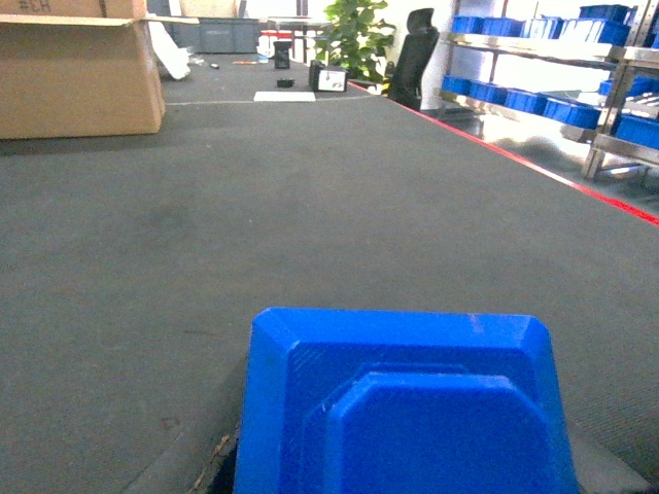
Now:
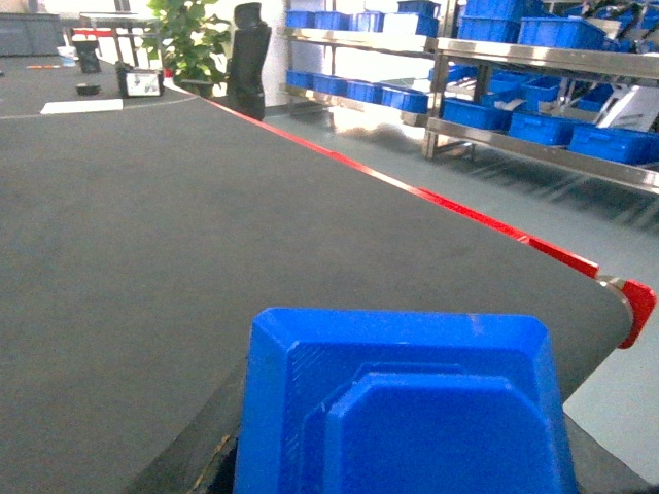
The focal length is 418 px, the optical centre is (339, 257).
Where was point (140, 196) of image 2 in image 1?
[346, 173]
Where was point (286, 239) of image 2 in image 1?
[483, 225]
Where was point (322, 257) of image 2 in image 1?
[521, 246]
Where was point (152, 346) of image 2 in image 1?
[384, 289]
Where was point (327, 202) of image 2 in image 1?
[517, 199]
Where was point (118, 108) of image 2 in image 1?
[312, 100]
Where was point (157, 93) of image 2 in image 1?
[341, 89]
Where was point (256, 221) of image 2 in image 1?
[452, 207]
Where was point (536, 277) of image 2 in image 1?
out of view
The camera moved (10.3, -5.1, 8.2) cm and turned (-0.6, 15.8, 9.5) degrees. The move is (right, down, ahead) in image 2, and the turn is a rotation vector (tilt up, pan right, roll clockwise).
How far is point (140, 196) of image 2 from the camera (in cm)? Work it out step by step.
In image 1: (346, 173)
Lens distortion: small
Without the rotation = (346, 173) rotated by (0.6, -15.8, -9.5) degrees = (213, 175)
Parallax in x = 213 - 140 = 73 px
Pixels from centre = 213 - 339 = -126 px
Depth = (focal length * move right - pixels from centre * move ahead) / parallax = (418 * 10.3 - (-126) * 8.2) / 73 = (4305.4 - (-1033.2)) / 73 = 5338.6 / 73 = 73.1 cm
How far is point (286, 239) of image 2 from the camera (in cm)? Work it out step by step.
In image 1: (483, 225)
Lens distortion: small
Without the rotation = (483, 225) rotated by (0.6, -15.8, -9.5) degrees = (356, 209)
Parallax in x = 356 - 286 = 70 px
Pixels from centre = 356 - 339 = 17 px
Depth = (focal length * move right - pixels from centre * move ahead) / parallax = (418 * 10.3 - 17 * 8.2) / 70 = (4305.4 - 139.4) / 70 = 4166 / 70 = 59.5 cm
